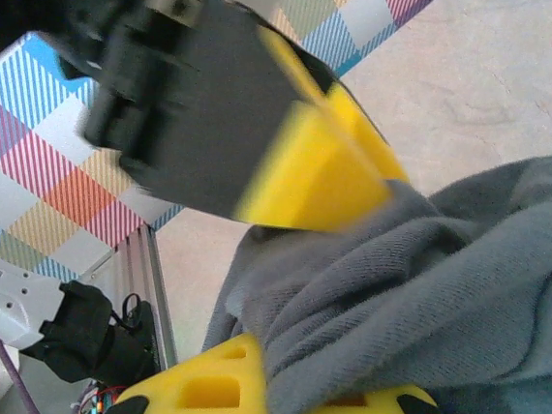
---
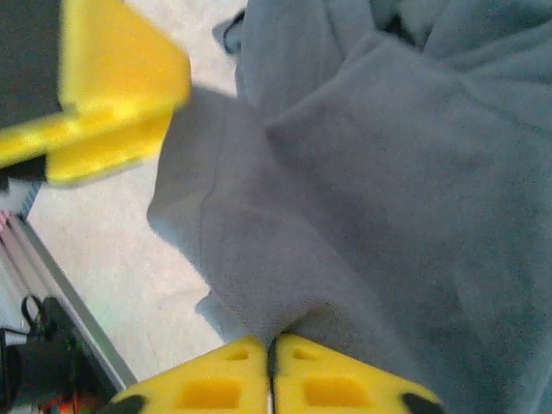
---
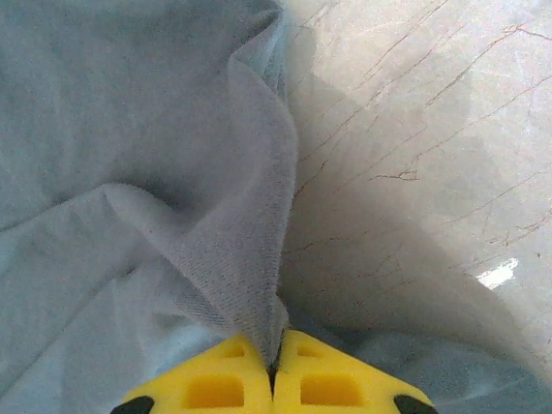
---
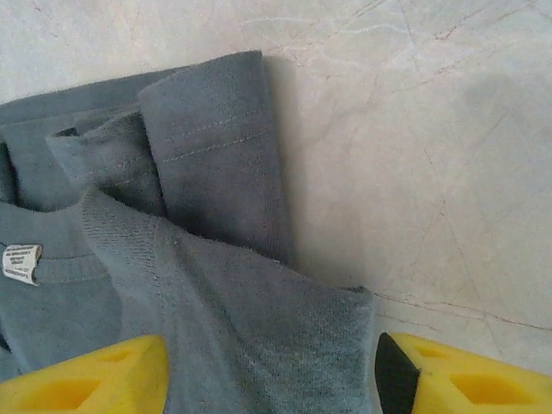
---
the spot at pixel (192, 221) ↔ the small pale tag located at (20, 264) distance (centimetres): 11
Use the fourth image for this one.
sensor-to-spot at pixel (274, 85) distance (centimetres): 12
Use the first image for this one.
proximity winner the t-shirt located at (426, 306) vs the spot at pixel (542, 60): t-shirt located at (426, 306)
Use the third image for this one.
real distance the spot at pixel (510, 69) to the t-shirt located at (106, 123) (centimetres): 19
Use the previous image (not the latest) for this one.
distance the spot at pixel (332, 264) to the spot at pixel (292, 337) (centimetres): 11
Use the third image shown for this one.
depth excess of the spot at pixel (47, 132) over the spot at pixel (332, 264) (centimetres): 3
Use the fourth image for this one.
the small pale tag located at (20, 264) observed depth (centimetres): 18
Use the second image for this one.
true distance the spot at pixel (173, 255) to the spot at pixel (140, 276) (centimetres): 5
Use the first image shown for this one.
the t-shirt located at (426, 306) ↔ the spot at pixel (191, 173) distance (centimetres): 7
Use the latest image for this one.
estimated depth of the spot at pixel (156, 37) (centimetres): 14
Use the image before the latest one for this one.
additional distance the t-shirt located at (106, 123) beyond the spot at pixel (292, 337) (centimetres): 12
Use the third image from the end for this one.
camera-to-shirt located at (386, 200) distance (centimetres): 17
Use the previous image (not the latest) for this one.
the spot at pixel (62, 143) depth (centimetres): 22
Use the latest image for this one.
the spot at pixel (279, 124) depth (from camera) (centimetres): 12
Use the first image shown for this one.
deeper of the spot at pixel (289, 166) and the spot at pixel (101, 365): spot at pixel (101, 365)
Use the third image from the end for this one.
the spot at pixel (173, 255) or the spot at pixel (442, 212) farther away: spot at pixel (173, 255)
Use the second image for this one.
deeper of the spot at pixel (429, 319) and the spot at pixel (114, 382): spot at pixel (114, 382)
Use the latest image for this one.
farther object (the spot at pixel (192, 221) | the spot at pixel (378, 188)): spot at pixel (192, 221)
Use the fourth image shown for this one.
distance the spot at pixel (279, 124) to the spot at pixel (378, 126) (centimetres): 3
